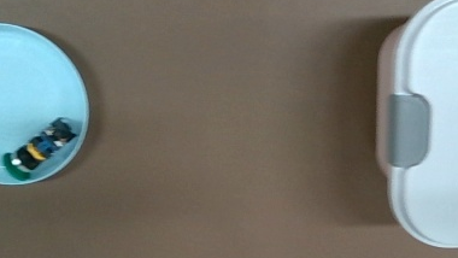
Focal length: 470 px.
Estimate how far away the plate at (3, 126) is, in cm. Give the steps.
Physical size ≈ 18.3 cm
Opposite edges: (3, 24), (3, 183)
Size in pixels = 183 − 24 = 159 px
Depth = focal length × physical size ÷ size in pixels = 470 × 18.3 ÷ 159 = 54.1 cm
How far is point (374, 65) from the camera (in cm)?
54.9
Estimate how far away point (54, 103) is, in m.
0.541
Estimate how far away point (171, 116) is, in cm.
55.2
